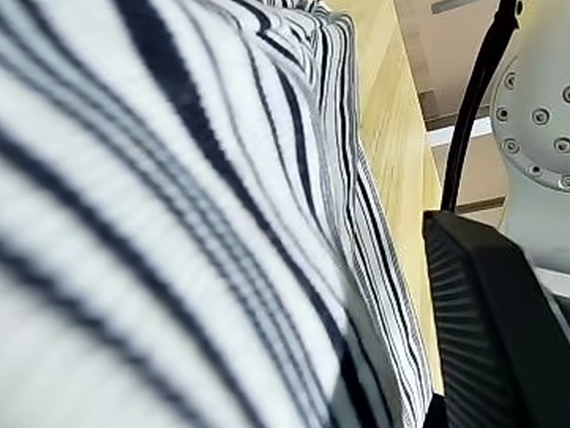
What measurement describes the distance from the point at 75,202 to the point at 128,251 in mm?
12

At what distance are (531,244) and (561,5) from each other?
0.271 ft

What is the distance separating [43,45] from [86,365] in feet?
0.175

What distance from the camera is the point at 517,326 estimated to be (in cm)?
6.0

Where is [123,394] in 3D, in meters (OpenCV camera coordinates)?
(-0.024, 0.027, 0.079)

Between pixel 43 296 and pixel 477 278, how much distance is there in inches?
2.42

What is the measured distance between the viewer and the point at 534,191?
0.162 m

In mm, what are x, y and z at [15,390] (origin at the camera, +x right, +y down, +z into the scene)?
(-34, 22, 67)

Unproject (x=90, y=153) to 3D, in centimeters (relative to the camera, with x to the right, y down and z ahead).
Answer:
(-3.2, -1.0, 8.6)

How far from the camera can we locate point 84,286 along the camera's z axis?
0.079 metres

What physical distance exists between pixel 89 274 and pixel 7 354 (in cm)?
1.6

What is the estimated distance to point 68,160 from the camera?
8.3cm

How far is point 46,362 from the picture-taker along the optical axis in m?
0.071

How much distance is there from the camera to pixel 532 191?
0.532 ft

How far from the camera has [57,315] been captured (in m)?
0.074

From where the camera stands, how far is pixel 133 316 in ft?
0.276

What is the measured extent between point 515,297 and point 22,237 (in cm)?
6.9

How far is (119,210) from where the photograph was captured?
0.087 meters
